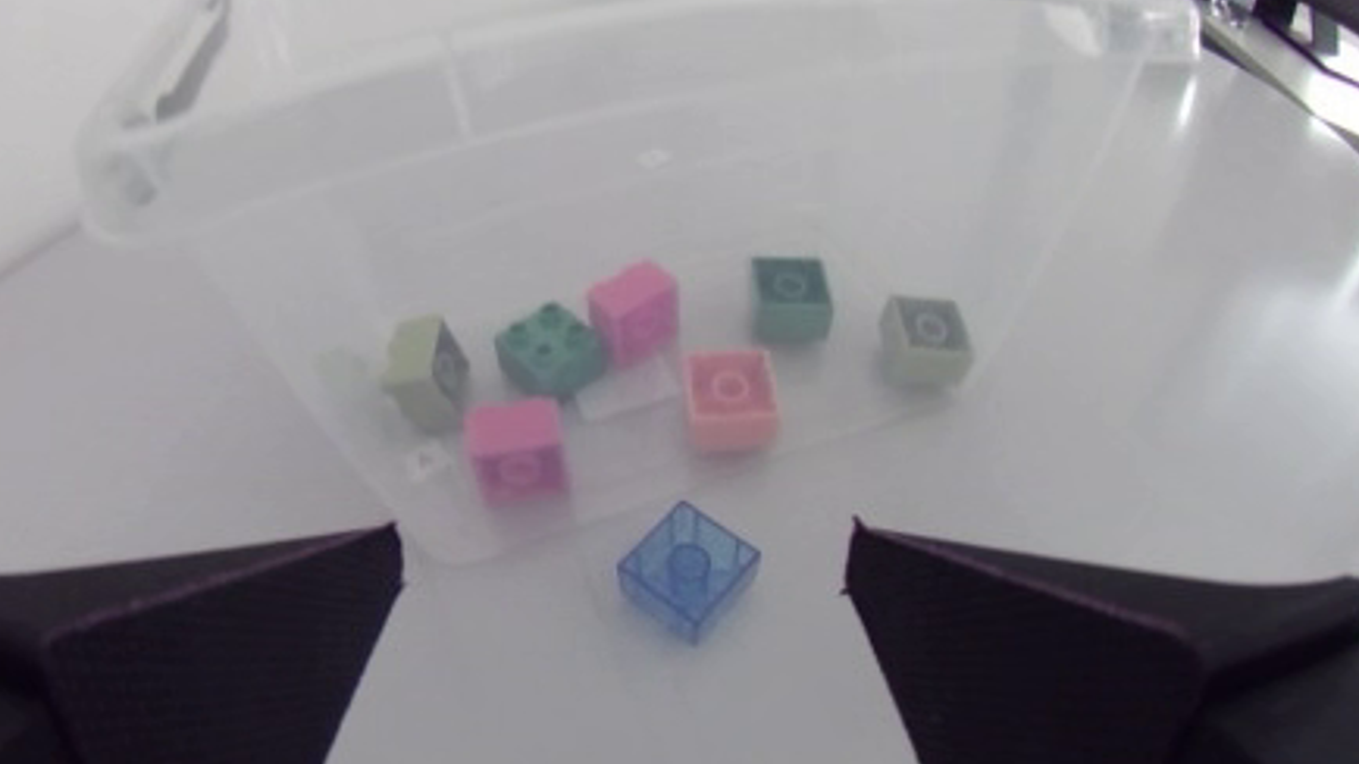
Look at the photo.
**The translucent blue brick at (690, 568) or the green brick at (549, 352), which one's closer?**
the green brick

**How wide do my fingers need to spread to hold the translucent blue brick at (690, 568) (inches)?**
1.3 inches

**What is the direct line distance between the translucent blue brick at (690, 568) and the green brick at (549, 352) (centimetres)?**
8.3 centimetres

